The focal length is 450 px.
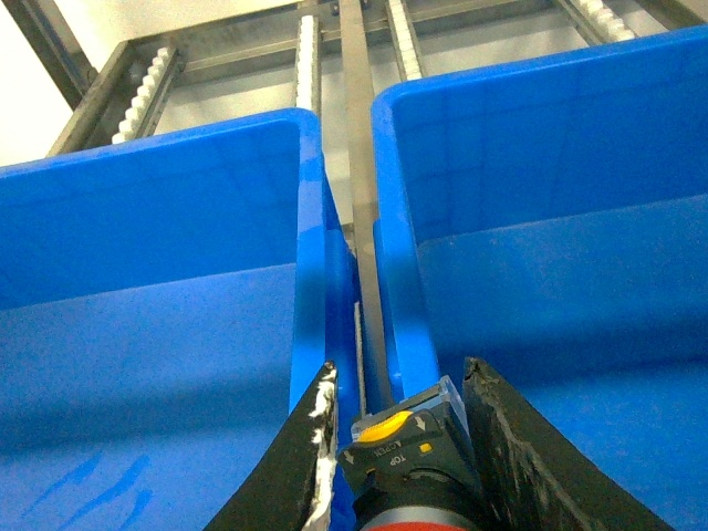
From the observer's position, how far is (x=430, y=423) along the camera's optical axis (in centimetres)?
8.9

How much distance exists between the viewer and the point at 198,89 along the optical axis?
0.91 m

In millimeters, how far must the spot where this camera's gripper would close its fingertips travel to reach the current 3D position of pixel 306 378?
101

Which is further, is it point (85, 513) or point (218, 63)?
point (218, 63)

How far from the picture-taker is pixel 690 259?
1.223 ft

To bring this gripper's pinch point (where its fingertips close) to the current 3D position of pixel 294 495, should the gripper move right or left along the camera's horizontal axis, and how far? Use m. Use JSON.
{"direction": "left", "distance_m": 0.019}

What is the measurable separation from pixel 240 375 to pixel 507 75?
1.022ft

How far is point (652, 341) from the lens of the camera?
1.116 ft

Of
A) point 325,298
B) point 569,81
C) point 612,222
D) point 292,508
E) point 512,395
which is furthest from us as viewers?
point 612,222

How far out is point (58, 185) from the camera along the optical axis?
1.137 feet

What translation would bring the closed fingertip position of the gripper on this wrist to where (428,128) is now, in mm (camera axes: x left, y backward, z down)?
(-37, -225, -132)

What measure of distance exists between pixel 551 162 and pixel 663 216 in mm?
130

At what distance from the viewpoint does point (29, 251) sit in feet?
1.33

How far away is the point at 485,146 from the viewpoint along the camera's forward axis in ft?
1.12

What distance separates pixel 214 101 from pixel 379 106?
2.452ft

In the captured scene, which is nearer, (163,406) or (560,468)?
(560,468)

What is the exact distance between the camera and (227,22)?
844 mm

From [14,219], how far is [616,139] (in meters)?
0.50

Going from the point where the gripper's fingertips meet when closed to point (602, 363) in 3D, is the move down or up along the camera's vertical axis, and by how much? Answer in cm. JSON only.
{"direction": "down", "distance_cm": 4.2}

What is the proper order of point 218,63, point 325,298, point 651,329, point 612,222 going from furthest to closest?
1. point 218,63
2. point 612,222
3. point 651,329
4. point 325,298

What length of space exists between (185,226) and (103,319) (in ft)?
0.48

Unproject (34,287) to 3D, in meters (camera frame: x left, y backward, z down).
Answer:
(0.336, -0.447, 0.009)

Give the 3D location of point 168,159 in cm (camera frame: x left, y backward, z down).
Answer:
(14.9, -33.2, -8.9)

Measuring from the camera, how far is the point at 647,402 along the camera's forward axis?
0.31 metres

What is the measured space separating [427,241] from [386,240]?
19.7 cm

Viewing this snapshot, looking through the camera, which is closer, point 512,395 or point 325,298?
point 512,395

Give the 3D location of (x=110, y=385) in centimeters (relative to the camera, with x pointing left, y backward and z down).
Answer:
(23.3, -40.1, 9.8)
